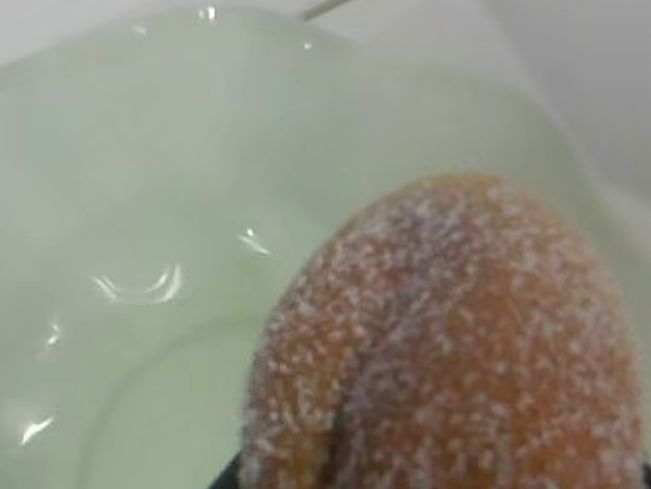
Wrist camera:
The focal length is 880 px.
Tell me how far it is between point (534, 13) and the bread at (448, 394). I need it in cm. Digits only. -> 20.2
Tell me the distance from the camera to the bread at (448, 394). I need it in cm. Digits only. -> 9.1
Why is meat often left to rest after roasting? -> Resting lets the juices settle back through the meat so that fewer run out when it is cut.
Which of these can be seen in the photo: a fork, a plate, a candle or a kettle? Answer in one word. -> Plate
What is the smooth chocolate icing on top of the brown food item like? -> No icing; it has white grains
At what distance from the camera does point (363, 244) appear? I need it in cm. Digits only. -> 10.8
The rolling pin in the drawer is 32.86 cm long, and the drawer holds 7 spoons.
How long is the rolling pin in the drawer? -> The rolling pin is 32.86 cm long.
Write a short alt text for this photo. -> A rounded brown item speckled with white grains is held over a shiny pale green dish with a wavy rim.
